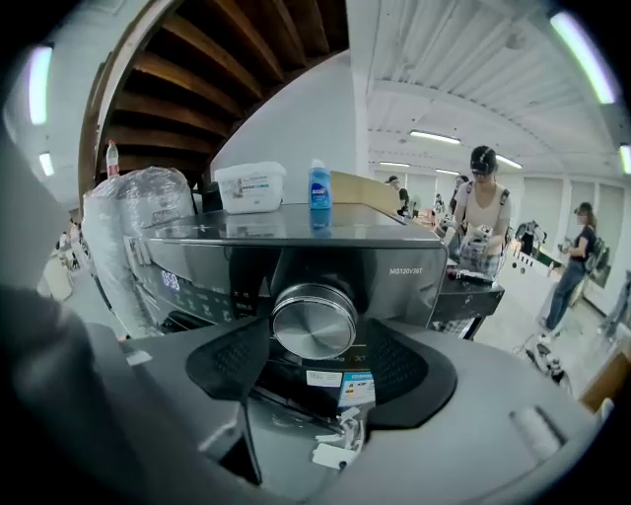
What's the as-the-crow-flies distance from the dial at pixel (314, 320) to the washing machine at pixel (403, 272)? -> They're about 7 centimeters apart.
Which is more close to camera, the dial at pixel (314, 320) or the point at (357, 377)? -> Pretty sure it's the dial at pixel (314, 320).
Say the depth of the washing machine at pixel (403, 272). -> Depth: 10 centimeters.
